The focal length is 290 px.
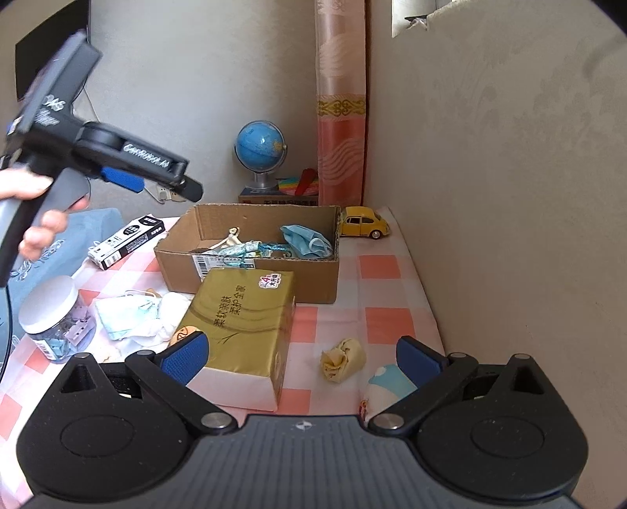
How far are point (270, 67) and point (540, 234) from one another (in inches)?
48.80

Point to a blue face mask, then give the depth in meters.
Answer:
[307, 241], 0.359 meters

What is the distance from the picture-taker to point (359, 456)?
46mm

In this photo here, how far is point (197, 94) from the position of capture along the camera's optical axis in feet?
3.54

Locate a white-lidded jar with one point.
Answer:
[55,313]

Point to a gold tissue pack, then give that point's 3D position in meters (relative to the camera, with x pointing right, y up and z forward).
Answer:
[239,329], at (-0.055, -0.050, 0.234)

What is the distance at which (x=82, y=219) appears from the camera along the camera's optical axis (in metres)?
0.78

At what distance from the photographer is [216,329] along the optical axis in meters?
0.23

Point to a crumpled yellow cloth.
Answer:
(343, 358)

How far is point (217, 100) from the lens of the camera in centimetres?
110.1

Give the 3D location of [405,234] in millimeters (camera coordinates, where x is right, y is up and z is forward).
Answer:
(166, 56, 465)

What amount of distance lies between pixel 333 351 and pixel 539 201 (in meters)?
0.19

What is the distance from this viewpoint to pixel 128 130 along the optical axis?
1155 mm

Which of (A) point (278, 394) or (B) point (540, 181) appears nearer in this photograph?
(B) point (540, 181)

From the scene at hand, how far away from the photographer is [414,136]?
1.313ft

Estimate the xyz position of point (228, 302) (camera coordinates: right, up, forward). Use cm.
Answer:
(-7.1, -3.1, 26.1)

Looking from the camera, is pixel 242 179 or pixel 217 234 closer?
pixel 217 234

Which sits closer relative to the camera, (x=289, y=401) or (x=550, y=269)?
(x=550, y=269)

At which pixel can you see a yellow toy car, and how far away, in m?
(362, 223), 0.462 m

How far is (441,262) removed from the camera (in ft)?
1.05

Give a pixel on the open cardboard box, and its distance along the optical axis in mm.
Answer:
(287, 279), 291 mm

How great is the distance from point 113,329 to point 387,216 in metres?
0.50

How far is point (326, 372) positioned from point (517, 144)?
0.809 ft
